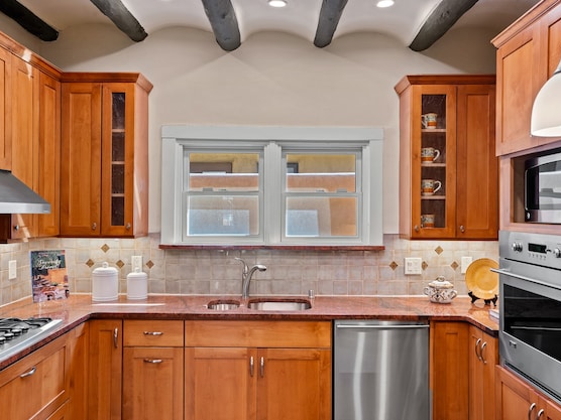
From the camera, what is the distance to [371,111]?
135 inches

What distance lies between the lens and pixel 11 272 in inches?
116

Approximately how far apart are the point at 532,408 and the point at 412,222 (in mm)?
1345

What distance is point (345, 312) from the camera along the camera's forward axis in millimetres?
2847

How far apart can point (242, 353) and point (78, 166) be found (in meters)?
1.61

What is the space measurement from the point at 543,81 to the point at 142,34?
2563 millimetres

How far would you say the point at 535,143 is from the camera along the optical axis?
2091mm

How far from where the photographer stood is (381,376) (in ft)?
9.21

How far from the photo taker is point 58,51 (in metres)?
3.39

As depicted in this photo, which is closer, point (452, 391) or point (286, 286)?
point (452, 391)

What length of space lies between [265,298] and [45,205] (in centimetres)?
157

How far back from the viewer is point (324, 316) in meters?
2.80

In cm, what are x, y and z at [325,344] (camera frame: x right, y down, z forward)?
(27, 81, 281)

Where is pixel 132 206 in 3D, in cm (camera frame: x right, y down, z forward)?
(-98, -2, 307)

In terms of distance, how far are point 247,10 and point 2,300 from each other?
240 centimetres

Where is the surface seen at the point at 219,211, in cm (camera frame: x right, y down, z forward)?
(-46, 1, 348)

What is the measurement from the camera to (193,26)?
3367 mm

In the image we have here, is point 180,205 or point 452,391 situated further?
point 180,205

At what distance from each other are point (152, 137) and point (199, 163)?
38cm

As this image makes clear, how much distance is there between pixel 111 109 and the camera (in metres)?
3.07
